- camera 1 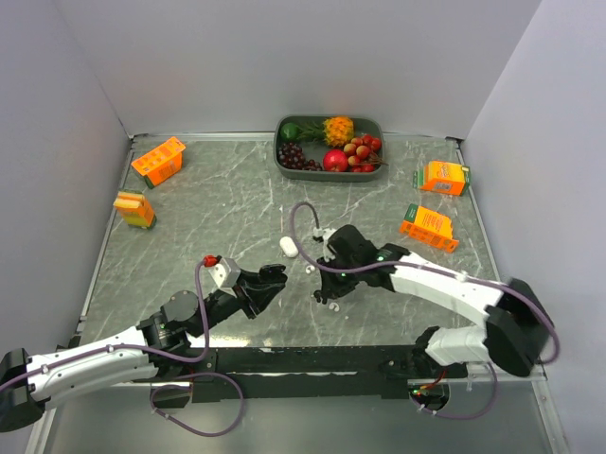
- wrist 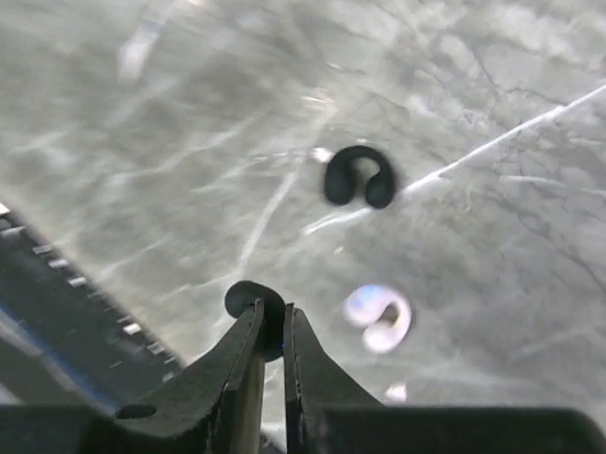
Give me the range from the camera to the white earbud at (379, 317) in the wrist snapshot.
19.9 cm
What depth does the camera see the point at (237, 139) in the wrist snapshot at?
20.2 cm
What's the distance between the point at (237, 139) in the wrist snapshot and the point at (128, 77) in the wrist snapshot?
5.4 cm
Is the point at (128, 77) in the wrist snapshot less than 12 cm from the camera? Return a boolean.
false
